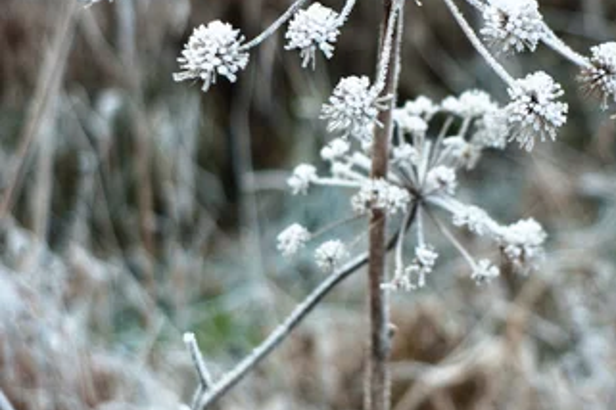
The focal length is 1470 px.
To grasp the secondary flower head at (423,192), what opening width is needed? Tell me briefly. Roughly 6.5cm.
